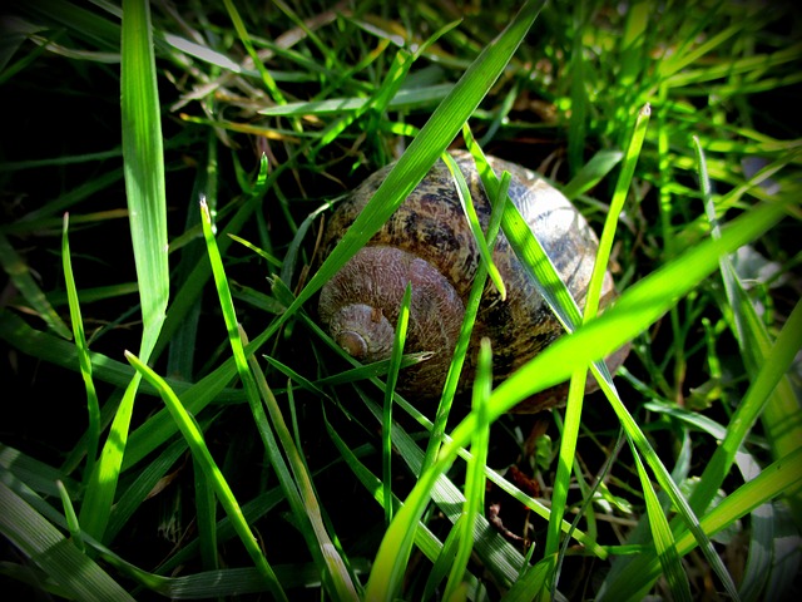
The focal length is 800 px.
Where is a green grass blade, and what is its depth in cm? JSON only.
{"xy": [82, 354], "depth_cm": 8.2}
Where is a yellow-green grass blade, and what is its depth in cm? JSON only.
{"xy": [590, 312], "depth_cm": 8.1}
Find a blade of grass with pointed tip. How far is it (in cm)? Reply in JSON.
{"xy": [466, 320], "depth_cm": 8.2}
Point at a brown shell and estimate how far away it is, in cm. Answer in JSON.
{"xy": [454, 272], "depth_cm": 9.3}
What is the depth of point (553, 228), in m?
0.10
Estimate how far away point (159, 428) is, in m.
0.09
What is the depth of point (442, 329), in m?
0.09
